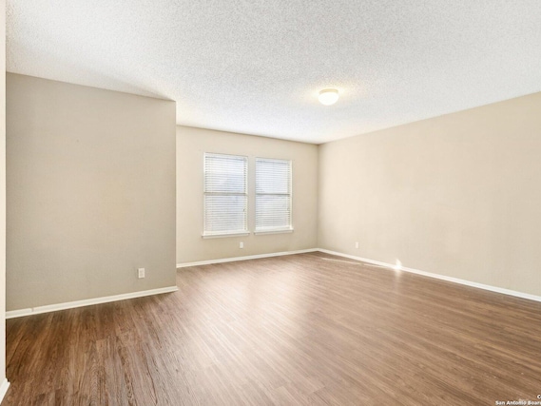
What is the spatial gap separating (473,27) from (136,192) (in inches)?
159

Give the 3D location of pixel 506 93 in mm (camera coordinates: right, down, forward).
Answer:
(3166, -1467, 3607)

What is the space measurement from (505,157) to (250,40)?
153 inches

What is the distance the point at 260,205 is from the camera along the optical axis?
6.20 metres

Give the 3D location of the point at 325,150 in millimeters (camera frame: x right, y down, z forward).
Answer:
(1401, -1325, 6859)

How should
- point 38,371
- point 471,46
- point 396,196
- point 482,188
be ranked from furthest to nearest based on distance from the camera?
point 396,196, point 482,188, point 471,46, point 38,371

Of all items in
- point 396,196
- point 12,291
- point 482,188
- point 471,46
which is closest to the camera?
point 471,46

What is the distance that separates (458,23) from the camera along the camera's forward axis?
217 centimetres

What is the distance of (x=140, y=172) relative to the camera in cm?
374

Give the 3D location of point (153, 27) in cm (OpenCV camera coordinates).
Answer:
(-98, -148, 228)

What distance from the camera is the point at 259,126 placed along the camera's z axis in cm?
536

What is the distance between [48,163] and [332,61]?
136 inches

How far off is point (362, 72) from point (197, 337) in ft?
10.8

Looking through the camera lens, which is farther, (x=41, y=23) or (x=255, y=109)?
(x=255, y=109)

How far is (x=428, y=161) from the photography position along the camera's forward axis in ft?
15.6

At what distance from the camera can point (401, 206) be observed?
515 centimetres

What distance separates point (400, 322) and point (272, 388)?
5.58 ft

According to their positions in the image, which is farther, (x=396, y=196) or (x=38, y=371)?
(x=396, y=196)

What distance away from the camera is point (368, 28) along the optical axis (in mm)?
2249

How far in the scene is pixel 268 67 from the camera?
117 inches

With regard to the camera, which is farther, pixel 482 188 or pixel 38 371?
pixel 482 188

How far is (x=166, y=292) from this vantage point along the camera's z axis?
387 cm

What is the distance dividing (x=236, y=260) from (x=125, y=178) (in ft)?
9.66
